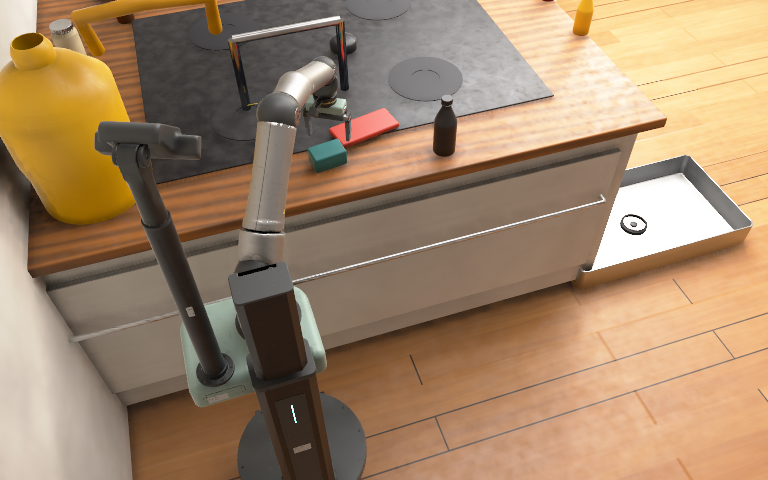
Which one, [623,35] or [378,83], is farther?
[623,35]

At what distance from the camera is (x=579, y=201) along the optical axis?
2.427 m

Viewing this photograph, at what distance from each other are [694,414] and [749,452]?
8.26 inches

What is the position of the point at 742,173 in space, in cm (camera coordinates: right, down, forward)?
(177.2, -32.9, 333.9)

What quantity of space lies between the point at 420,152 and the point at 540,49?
0.725 metres

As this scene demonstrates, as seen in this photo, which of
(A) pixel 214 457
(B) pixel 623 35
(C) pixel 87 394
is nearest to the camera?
(C) pixel 87 394

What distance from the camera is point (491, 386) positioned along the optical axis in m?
2.585

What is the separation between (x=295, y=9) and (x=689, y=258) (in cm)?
199.0

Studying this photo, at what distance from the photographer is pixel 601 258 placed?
2984 mm

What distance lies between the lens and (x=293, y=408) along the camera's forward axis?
161.5cm

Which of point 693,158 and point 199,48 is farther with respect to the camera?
point 693,158

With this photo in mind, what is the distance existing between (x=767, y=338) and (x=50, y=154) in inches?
104.43

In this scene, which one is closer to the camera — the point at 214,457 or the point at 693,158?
the point at 214,457

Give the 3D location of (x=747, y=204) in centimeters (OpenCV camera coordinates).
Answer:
(172.1, -16.8, 319.8)

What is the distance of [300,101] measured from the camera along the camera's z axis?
62.47 inches

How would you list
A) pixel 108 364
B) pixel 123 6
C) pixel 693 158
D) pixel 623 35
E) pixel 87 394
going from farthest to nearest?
pixel 623 35
pixel 693 158
pixel 108 364
pixel 87 394
pixel 123 6

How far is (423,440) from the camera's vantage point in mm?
2445

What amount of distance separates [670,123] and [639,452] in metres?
1.930

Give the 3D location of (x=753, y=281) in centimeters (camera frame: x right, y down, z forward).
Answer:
(158.4, 17.8, 289.6)

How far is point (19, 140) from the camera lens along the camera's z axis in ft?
5.560

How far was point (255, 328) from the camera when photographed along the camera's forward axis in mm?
1368

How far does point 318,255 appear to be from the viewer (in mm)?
2194

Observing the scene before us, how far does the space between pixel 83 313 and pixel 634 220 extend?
92.89 inches
